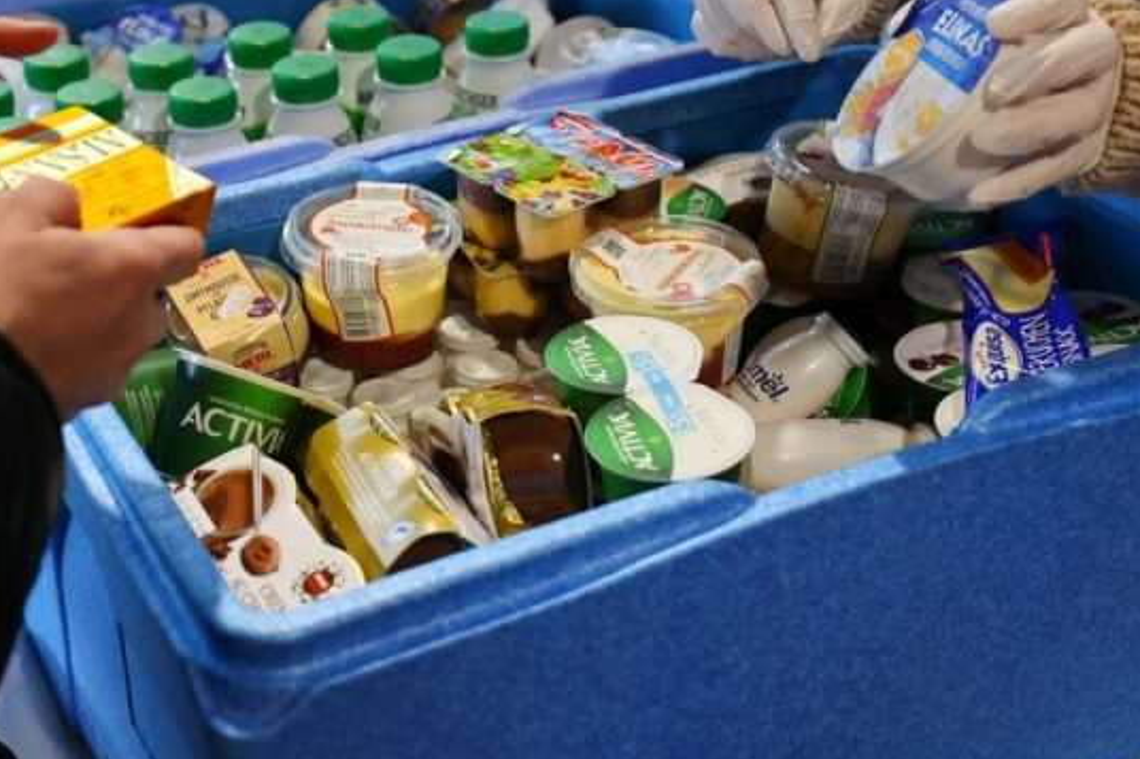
the plastic bottle at (819, 449) depth = 114 cm
